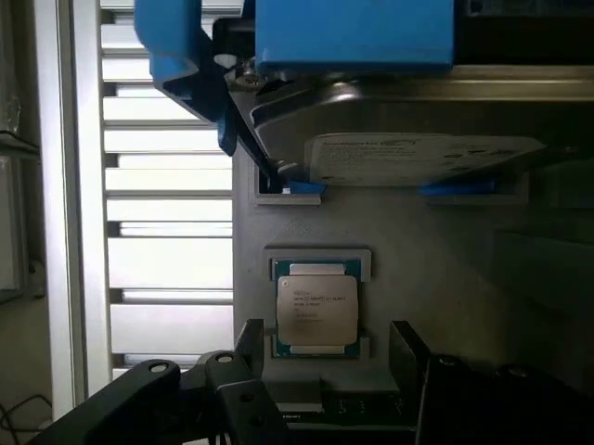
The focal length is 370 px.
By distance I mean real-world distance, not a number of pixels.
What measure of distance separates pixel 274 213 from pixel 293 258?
0.03 m

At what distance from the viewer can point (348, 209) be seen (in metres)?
0.20

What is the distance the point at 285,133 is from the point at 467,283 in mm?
164

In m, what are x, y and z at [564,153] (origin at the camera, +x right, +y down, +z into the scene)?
(0.074, -0.020, 0.100)

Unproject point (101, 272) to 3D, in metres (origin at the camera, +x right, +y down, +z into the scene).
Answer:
(-0.115, 0.027, 0.214)

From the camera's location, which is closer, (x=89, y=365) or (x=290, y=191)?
(x=290, y=191)

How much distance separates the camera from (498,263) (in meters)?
0.19

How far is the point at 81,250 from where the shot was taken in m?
0.21

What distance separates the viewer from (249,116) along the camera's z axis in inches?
2.97

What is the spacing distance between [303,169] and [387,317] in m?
0.11

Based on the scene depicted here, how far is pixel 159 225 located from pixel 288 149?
140 mm

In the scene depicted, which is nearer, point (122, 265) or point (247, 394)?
point (247, 394)

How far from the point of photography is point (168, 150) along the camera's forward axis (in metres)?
0.21

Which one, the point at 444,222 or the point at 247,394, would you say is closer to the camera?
the point at 247,394

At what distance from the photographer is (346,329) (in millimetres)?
192

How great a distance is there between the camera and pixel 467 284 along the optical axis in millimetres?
202

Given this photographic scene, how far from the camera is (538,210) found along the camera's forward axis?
19.7cm
